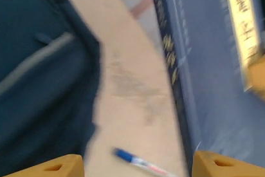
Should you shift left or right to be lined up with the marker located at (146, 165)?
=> Right, I think.
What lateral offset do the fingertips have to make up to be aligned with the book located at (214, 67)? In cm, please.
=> Approximately 4.3 cm right.
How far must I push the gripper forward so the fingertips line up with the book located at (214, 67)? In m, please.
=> 0.064 m more.
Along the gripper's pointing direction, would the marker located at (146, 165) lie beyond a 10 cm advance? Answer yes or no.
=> Yes
